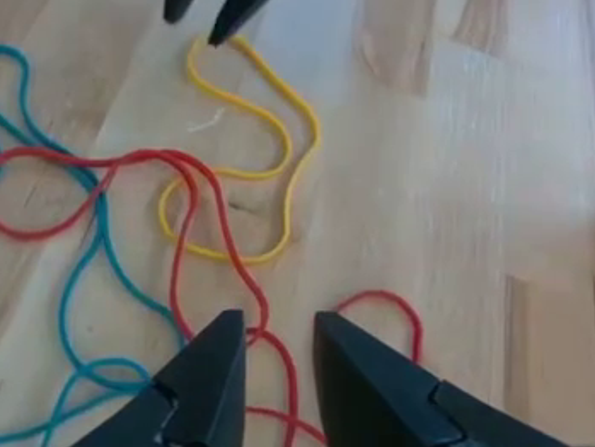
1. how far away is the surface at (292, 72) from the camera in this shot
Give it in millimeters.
257 millimeters
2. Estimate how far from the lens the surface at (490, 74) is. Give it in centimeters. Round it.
30 centimeters
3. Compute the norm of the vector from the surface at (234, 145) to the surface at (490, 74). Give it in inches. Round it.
6 inches
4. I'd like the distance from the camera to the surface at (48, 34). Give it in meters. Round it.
0.22 meters
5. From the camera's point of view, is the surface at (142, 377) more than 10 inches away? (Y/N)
N
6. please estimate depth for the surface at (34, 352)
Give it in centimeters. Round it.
17 centimeters
